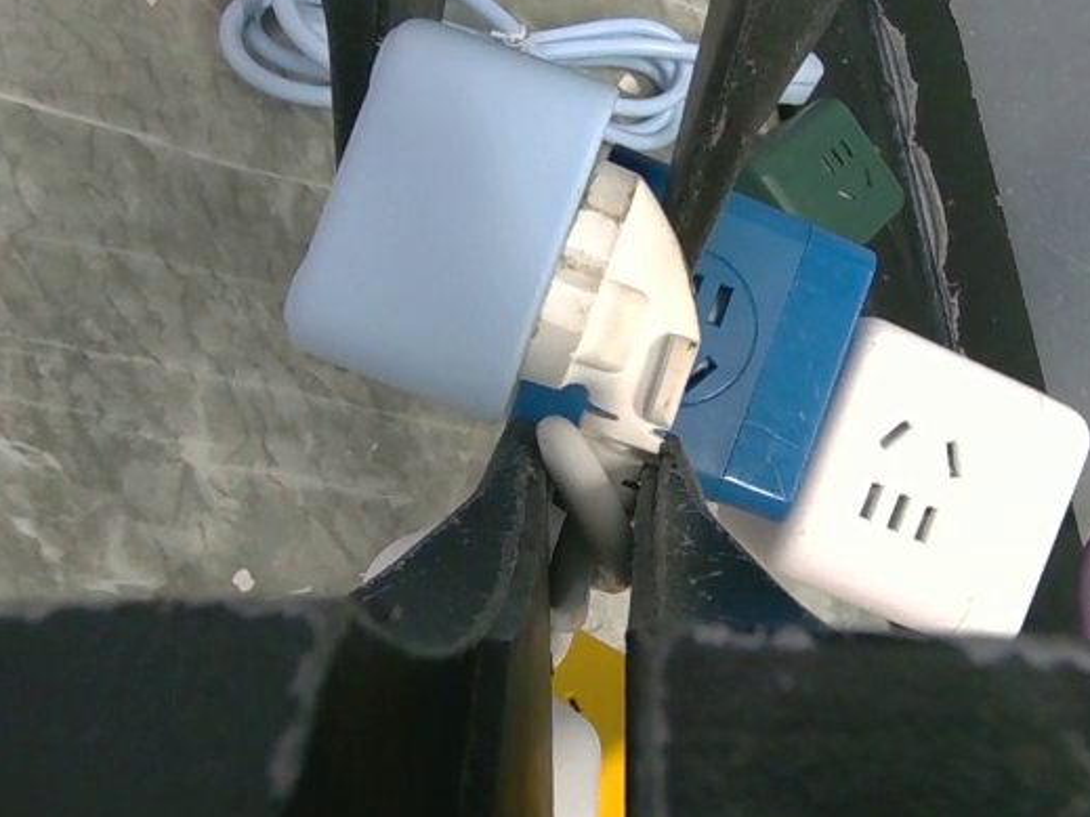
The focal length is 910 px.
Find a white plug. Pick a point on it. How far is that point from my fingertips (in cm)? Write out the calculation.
Where the fingertips would meet: at (611, 448), depth ≈ 14.9 cm
White plug: at (927, 515), depth ≈ 18.3 cm
Forward = object depth - fingertip depth = 18.3 - 14.9 = 3.4 cm
Right of the fingertips ≈ 6.2 cm
Down from the fingertips ≈ 1.8 cm
Straight-line distance = sqrt(forward^2 + right^2 + down^2) = sqrt(3.4^2 + 6.2^2 + 1.8^2) = 7.3 cm
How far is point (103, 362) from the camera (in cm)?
29.1
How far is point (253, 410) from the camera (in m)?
0.31
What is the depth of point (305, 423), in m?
0.32
